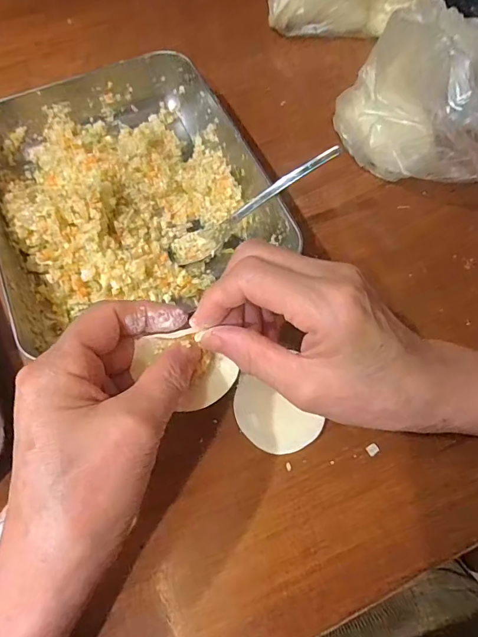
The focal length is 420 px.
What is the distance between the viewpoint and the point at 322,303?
0.600ft

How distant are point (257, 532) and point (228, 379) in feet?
0.316

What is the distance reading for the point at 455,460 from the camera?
264mm

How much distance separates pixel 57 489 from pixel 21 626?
0.160 feet

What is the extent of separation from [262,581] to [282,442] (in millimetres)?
78

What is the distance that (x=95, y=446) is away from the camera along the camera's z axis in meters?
0.169

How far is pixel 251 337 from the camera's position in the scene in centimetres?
21.5

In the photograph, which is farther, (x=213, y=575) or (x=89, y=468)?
(x=213, y=575)

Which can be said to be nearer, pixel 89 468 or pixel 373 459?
pixel 89 468

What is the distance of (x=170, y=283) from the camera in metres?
0.317

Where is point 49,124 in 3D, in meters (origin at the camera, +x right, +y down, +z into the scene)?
(-0.169, -0.173, 0.378)

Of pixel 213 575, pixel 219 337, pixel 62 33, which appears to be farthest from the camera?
pixel 62 33

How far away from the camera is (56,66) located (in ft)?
1.602

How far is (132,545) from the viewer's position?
0.829 feet

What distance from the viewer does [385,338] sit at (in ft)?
0.619

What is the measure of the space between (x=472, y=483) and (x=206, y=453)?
0.165m

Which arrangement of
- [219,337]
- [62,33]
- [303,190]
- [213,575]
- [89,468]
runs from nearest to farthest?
[89,468]
[219,337]
[213,575]
[303,190]
[62,33]

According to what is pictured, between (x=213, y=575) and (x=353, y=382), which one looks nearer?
(x=353, y=382)

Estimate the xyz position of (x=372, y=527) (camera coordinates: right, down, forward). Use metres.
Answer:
(0.080, 0.126, 0.254)

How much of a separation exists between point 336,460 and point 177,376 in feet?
0.423

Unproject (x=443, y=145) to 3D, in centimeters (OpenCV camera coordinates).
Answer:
(15.0, -12.7, 31.1)

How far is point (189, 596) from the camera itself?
0.241 metres

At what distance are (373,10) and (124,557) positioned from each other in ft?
1.766
